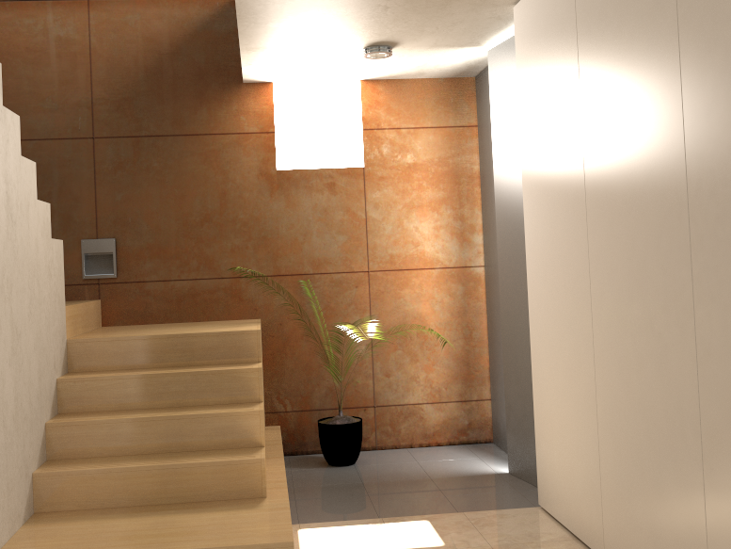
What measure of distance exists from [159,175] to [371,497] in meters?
2.52

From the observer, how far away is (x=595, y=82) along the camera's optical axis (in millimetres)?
3228

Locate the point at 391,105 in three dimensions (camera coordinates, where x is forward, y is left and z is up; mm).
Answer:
(5713, -181, 1159)

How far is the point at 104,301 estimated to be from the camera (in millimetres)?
5481

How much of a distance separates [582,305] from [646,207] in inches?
28.1

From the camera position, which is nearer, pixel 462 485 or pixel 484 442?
pixel 462 485

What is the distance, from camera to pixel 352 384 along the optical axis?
5.69m

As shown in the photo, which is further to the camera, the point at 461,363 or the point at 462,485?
the point at 461,363

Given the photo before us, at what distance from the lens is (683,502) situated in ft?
8.97

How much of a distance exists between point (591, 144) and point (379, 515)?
2.13 meters

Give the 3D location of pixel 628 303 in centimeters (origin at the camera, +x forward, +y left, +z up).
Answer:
(305, -95, -10)

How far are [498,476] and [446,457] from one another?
589mm

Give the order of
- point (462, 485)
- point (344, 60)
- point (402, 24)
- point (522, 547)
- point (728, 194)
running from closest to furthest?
point (728, 194) → point (522, 547) → point (402, 24) → point (462, 485) → point (344, 60)

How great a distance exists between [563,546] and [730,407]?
4.70 ft

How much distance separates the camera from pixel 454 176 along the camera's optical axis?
227 inches

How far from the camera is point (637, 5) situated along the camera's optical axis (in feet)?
9.33

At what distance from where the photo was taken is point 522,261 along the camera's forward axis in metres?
4.68

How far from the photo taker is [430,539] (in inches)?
148

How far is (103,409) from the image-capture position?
14.0 ft

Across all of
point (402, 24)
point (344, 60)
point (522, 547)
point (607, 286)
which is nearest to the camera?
point (607, 286)

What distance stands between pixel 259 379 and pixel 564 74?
2138mm

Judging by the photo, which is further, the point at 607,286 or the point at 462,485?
the point at 462,485

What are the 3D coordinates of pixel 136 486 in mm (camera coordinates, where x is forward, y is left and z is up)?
(3805, 1043, -965)
